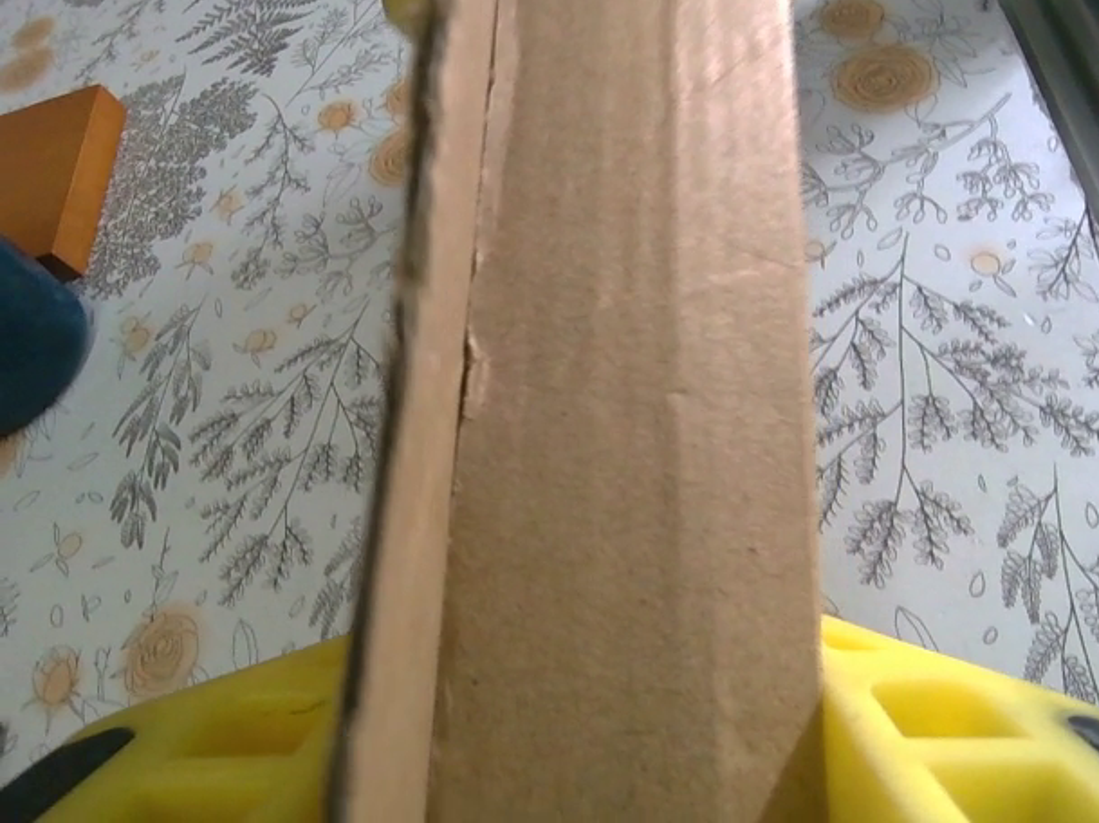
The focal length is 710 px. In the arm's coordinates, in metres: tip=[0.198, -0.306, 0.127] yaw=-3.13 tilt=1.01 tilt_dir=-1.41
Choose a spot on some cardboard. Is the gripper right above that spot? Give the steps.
Cardboard: at (619, 583)
Where the gripper would land: (597, 648)
Gap right in the picture ~ 0.009 m
Gap up in the picture ~ 0.000 m
Picture right, in the arm's axes = (cos(yaw), sin(yaw)) = (cos(-3.13), sin(-3.13)) = (-1.000, -0.012)
Picture up, in the arm's axes = (-sin(yaw), cos(yaw)) = (0.012, -1.000)
Move = gap right * picture right + gap up * picture up = 0.009 * (-1.000, -0.012) + 0.000 * (0.012, -1.000) = (-0.009, 0.000) m
Target = tip + move = (0.198, -0.306) + (-0.009, 0.000) = (0.189, -0.306) m
Distance to move = sqrt((-0.009)**2 + 0.000**2) = 0.009 m
Lined up (within 0.02 m)? 0.009 < 0.02, so yes
